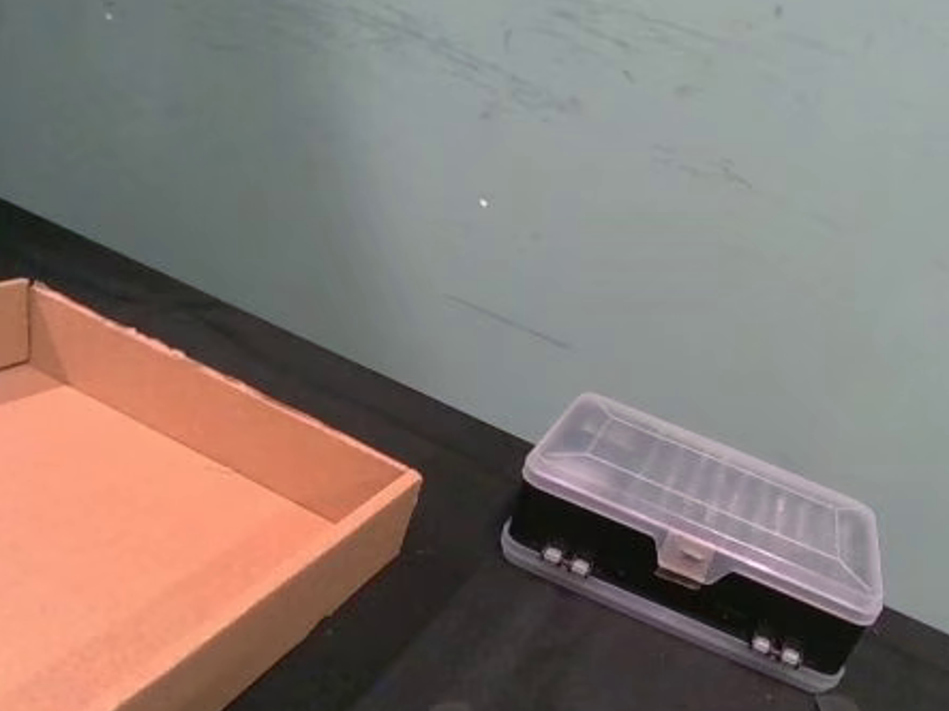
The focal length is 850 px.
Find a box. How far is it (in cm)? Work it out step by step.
Pixel: (673, 527)
Edges: (526, 465), (877, 615)
Apparent size = √((877 − 526)² + (615 − 465)²) = 382 px
Physical size ≈ 15.2 cm
Distance from the camera = focal length × physical size ÷ apparent size = 850 × 15.2 ÷ 382 = 33.8 cm
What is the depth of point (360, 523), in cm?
29.5
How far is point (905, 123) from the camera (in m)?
0.579
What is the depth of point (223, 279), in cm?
82.5
